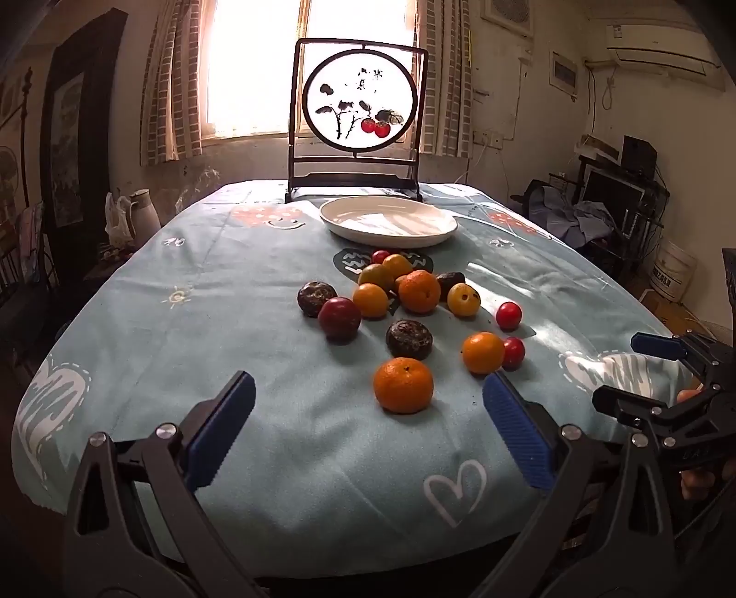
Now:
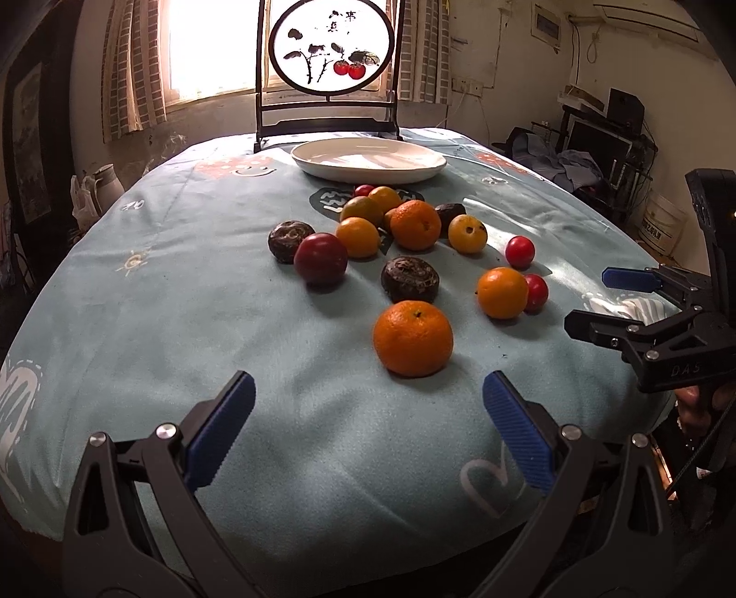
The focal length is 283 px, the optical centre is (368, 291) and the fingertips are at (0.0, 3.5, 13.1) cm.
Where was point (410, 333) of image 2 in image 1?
[399, 382]
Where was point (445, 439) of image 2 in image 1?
[415, 457]
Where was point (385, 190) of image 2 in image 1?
[397, 258]
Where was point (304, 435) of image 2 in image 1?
[316, 446]
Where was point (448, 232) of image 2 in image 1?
[447, 297]
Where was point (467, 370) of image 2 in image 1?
[442, 412]
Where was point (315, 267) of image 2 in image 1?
[334, 324]
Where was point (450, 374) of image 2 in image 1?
[428, 413]
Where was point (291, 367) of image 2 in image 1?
[311, 399]
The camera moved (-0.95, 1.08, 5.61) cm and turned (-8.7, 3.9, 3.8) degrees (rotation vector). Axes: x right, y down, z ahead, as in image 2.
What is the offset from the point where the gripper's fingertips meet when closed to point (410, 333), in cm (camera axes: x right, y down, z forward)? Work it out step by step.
In image 1: (399, 382)
Lens distortion: small
Without the rotation = (399, 382) rotated by (8.7, -3.9, -3.8) degrees = (383, 335)
Shift in x = 383 − 410 = -27 px
Pixels from centre = 383 − 368 = 15 px
Depth = (focal length × move right − pixels from centre × move ahead) / shift = (283 × (-0.95) − 15 × 5.61) / (-27) = (-268.85 − 84.15) / (-27) = -353 / (-27) = 13.1 cm
Right of the camera = (x − centre x) × depth / focal length = (410 − 368) × 13.1 / 283 = 1.9 cm
Down from the camera = (y − centre y) × depth / focal length = (333 − 291) × 13.1 / 283 = 1.9 cm
From the fingertips = (right, down, depth) − fingertips = (1.9, 1.9, 13.1) − (0.0, 3.5, 13.1) = (1.9, -1.6, 0.0) cm
Between the fingers? maybe
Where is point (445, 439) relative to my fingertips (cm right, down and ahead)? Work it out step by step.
In image 1: (415, 457)
Lens distortion: large, but it mostly cancels out here
Without the rotation = (415, 457) rotated by (8.7, -3.9, -3.8) degrees = (401, 400)
Shift in x = 401 − 445 = -44 px
Pixels from centre = 401 − 368 = 33 px
Depth = (focal length × move right − pixels from centre × move ahead) / shift = (283 × (-0.95) − 33 × 5.61) / (-44) = (-268.85 − 185.13) / (-44) = -453.98 / (-44) = 10.3 cm
Right of the camera ≈ 3.2 cm
Down from the camera ≈ 6.1 cm
From the fingertips = (right, down, depth) − fingertips = (3.2, 6.1, 10.3) − (0.0, 3.5, 13.1) = (3.2, 2.6, -2.8) cm
Between the fingers? maybe
